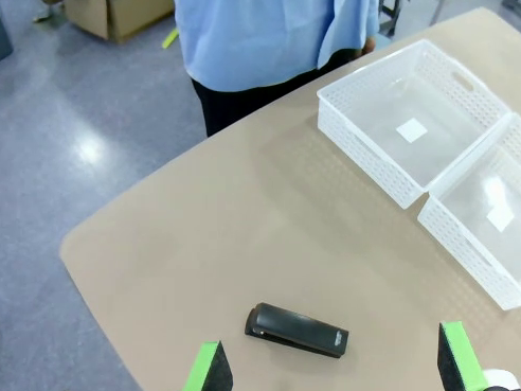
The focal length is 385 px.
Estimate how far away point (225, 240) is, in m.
0.498
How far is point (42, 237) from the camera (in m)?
1.355
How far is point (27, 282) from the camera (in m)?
1.266
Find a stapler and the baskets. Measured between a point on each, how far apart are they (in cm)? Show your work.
Stapler: pixel (298, 331), depth ~ 41.3 cm
Baskets: pixel (372, 163), depth ~ 54.4 cm
Gap across the image ~ 23.4 cm
Depth gap = 54.4 - 41.3 = 13.1 cm
Straight-line distance = sqrt(gap across the image**2 + depth gap**2) = sqrt(23.4**2 + 13.1**2) = 26.8 cm
